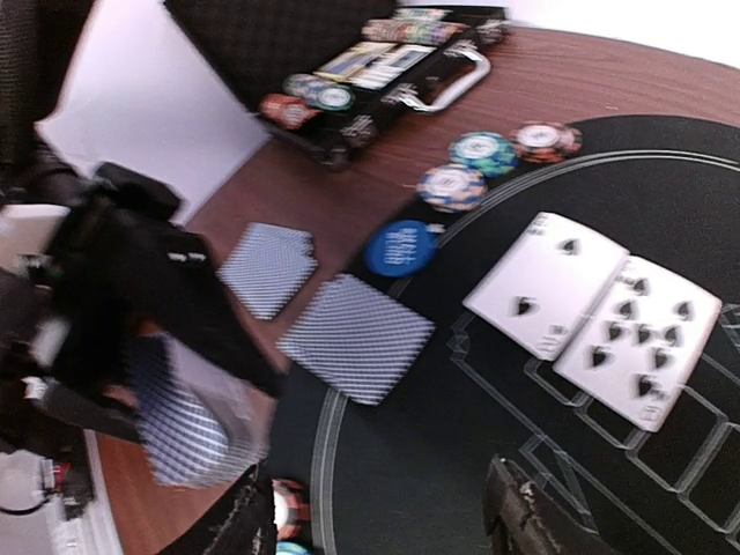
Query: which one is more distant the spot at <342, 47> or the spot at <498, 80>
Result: the spot at <342, 47>
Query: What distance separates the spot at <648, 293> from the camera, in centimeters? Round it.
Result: ~18 cm
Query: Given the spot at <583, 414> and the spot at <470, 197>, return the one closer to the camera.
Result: the spot at <583, 414>
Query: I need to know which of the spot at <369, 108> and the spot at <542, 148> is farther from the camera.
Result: the spot at <369, 108>
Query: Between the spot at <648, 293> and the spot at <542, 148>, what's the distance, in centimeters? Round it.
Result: ~13 cm
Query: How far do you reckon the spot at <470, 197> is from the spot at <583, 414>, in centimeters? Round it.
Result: ~16 cm
